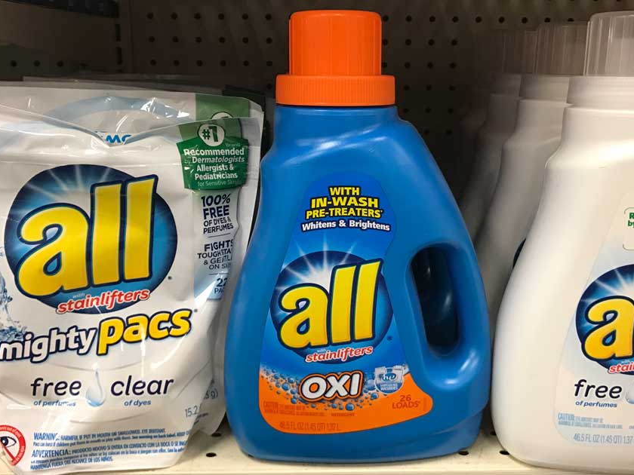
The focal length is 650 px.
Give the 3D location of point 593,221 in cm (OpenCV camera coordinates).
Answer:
(20, -1, 47)

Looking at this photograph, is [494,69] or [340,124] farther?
[494,69]

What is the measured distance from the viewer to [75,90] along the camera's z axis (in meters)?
0.52

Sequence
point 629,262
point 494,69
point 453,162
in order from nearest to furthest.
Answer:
1. point 629,262
2. point 494,69
3. point 453,162

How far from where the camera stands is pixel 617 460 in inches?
19.8

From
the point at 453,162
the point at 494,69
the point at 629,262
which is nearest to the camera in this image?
the point at 629,262

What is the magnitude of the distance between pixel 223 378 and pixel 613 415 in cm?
32

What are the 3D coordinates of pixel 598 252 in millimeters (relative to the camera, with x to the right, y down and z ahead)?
(206, 11, 471)

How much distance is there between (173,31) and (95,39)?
0.33 feet

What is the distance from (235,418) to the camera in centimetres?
53

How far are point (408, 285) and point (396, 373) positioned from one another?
7 cm

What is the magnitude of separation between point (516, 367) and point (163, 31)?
2.11 ft

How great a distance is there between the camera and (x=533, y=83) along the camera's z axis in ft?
1.89

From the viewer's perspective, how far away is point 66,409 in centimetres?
52

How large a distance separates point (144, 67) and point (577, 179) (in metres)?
0.63

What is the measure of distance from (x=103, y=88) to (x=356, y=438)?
0.36m

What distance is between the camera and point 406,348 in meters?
0.51

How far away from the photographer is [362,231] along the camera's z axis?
491 mm

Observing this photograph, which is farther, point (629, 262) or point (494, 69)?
point (494, 69)

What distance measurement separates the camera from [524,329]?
494mm

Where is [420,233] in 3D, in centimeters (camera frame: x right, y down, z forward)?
(8, 0, 49)

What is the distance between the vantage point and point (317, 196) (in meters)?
0.49

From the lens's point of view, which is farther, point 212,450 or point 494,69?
point 494,69
